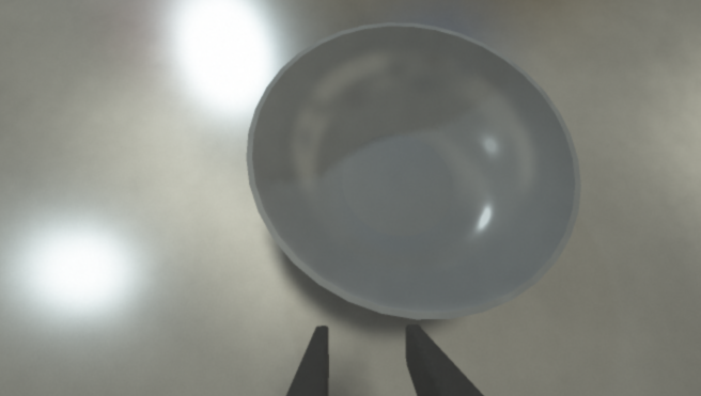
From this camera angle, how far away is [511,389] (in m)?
0.225

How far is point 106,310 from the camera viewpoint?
0.223 m

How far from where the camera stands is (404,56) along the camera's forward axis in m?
0.266

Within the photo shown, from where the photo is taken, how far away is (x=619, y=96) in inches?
12.06

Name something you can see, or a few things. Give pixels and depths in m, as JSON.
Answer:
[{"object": "bowl", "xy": [414, 171], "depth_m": 0.265}]

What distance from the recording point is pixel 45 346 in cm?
21.4

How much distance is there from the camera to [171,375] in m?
0.214

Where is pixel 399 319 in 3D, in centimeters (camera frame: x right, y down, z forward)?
(2.6, 6.7, 23.4)

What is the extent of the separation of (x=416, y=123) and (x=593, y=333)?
160 mm

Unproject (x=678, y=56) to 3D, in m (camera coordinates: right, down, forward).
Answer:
(0.254, -0.111, 0.326)

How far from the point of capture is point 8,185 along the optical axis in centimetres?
24.5

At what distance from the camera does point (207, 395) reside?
21.2 cm

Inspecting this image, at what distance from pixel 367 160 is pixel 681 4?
31.1 centimetres

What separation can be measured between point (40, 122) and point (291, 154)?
0.562 ft
